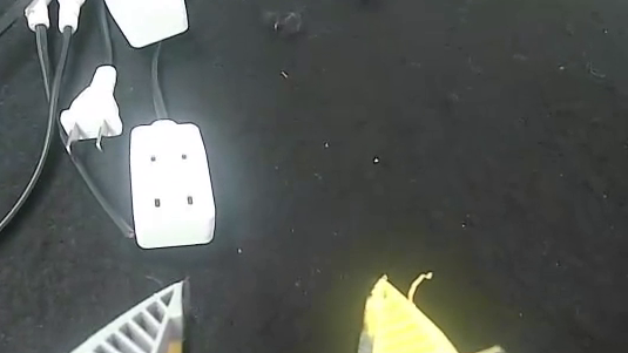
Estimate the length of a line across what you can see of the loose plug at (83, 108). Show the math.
Physical size ≈ 2.5 cm
Opposite edges: (61, 111), (118, 105)
Size in the image = √((118 − 61)² + (111 − 105)²) = 57 px
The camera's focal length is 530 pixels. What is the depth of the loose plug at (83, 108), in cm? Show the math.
Distance from the camera = focal length × physical size ÷ size in the image = 530 × 2.5 ÷ 57 = 23.2 cm
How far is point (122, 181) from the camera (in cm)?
22.4
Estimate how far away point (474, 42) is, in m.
0.284
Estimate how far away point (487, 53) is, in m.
0.281
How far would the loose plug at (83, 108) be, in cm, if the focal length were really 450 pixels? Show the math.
Distance from the camera = focal length × physical size ÷ size in the image = 450 × 2.5 ÷ 57 = 19.7 cm
